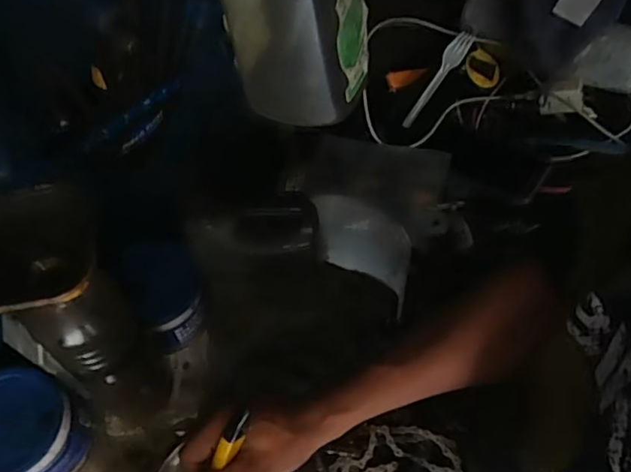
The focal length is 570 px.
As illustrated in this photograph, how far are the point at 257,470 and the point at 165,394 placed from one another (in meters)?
0.227

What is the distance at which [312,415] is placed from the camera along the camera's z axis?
1.554ft

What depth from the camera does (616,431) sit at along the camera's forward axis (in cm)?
27.6

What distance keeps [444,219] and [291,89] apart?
41.5 cm

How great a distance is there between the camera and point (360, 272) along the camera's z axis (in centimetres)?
71.0

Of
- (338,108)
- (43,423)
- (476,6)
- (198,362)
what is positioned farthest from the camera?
(476,6)

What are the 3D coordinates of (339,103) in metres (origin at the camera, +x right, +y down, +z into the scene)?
(0.012, -0.062, 0.271)

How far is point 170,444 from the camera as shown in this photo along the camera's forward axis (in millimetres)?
616

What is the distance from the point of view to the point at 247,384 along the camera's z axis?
622 millimetres

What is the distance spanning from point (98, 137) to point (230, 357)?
305 mm

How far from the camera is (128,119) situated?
0.477m

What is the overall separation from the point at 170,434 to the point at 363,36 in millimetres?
498

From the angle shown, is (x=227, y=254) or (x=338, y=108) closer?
(x=338, y=108)

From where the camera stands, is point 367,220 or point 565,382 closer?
point 565,382

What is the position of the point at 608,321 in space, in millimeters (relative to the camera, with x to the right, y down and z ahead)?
(158, 46, 309)

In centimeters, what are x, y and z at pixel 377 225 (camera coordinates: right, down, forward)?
(6.7, -1.1, 61.7)

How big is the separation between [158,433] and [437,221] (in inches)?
15.44

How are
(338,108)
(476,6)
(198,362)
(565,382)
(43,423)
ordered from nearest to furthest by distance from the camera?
(338,108) → (565,382) → (43,423) → (198,362) → (476,6)

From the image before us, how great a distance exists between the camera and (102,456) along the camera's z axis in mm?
614

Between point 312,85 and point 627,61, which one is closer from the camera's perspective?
point 312,85

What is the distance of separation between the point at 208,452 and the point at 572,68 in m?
0.604

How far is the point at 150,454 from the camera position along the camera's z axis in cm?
61.2

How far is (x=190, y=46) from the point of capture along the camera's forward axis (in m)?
0.558
